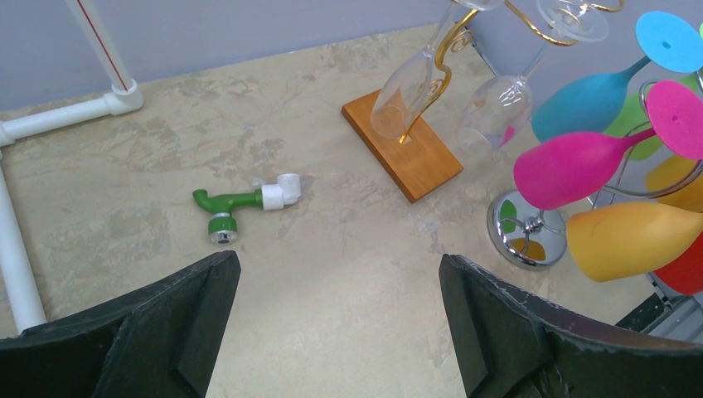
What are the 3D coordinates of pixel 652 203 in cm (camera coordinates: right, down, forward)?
(30.4, 0.2, 36.2)

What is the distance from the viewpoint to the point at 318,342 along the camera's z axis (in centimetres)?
48.2

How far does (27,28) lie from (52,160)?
170mm

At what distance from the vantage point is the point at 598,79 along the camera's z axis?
0.414 m

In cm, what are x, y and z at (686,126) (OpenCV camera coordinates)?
(28.6, -6.6, 30.6)

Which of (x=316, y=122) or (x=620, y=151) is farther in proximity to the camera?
(x=316, y=122)

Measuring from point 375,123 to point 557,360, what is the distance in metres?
0.523

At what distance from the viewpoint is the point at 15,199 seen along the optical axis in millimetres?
470

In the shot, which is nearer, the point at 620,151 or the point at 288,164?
the point at 620,151

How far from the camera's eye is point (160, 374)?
3.49 inches

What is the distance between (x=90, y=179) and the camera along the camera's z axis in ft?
1.645

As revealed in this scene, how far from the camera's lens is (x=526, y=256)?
58.7 centimetres

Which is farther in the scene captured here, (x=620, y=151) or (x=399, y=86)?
(x=399, y=86)

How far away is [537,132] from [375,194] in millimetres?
256

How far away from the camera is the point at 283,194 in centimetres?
51.9

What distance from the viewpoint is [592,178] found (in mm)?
373

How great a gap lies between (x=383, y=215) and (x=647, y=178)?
1.252 feet

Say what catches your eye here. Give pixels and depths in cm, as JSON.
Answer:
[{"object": "green tap fitting", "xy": [240, 203], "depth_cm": 51.4}]
